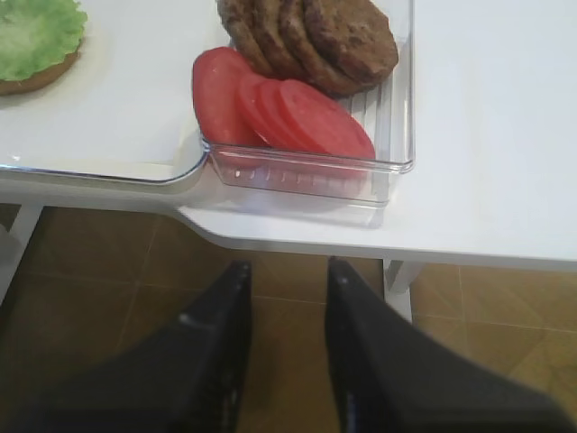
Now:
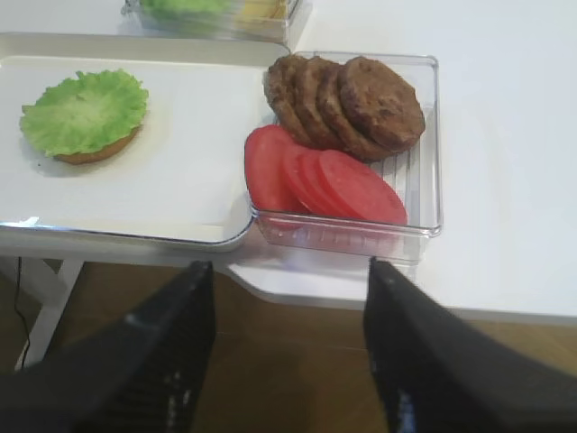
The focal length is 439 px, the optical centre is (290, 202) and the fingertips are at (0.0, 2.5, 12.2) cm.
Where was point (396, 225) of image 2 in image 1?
[364, 160]
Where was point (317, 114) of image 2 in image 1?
[279, 38]
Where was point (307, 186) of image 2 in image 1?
[266, 117]
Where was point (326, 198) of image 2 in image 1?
[287, 131]
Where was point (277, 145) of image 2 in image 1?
[232, 72]
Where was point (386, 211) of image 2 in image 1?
[353, 148]
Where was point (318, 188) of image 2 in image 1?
[278, 119]
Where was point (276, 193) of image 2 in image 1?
[230, 124]
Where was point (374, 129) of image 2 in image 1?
[342, 57]
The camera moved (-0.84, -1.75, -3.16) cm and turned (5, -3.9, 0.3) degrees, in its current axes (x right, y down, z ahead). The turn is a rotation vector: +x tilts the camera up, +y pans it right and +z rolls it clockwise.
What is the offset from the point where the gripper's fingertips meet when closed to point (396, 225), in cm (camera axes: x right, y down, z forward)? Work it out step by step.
Match in image 1: (364, 160)
Lens distortion: small
With the camera's turn undone = (364, 160) rotated by (-5, 3.9, -0.3) degrees = (395, 198)
Shift in y = 198 - 225 = -27 px
Pixels from centre = 198 - 202 = -4 px
Depth = (focal length * move down - pixels from centre * move ahead) / shift = (439 * (-1.75) - (-4) * (-3.16)) / (-27) = (-768.25 - 12.64) / (-27) = -780.89 / (-27) = 28.9 cm
Right of the camera = (x - centre x) * depth / focal length = (396 - 290) * 28.9 / 439 = 7.0 cm
Down from the camera = (y - centre y) * depth / focal length = (225 - 202) * 28.9 / 439 = 1.5 cm
Offset = (right, down, depth) - fingertips = (7.0, 1.5, 28.9) - (0.0, 2.5, 12.2) = (7.0, -1.0, 16.7) cm
Between the fingers? no
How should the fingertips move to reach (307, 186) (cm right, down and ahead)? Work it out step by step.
Match in image 1: (266, 117)
Lens distortion: small
With the camera's turn undone = (266, 117) rotated by (-5, 3.9, -0.3) degrees = (296, 156)
Shift in y = 156 - 186 = -30 px
Pixels from centre = 156 - 202 = -46 px
Depth = (focal length * move down - pixels from centre * move ahead) / shift = (439 * (-1.75) - (-46) * (-3.16)) / (-30) = (-768.25 - 145.36) / (-30) = -913.61 / (-30) = 30.5 cm
Right of the camera = (x - centre x) * depth / focal length = (307 - 290) * 30.5 / 439 = 1.2 cm
Down from the camera = (y - centre y) * depth / focal length = (186 - 202) * 30.5 / 439 = -1.1 cm
Offset = (right, down, depth) - fingertips = (1.2, -1.1, 30.5) - (0.0, 2.5, 12.2) = (1.2, -3.6, 18.3) cm
Between the fingers? no
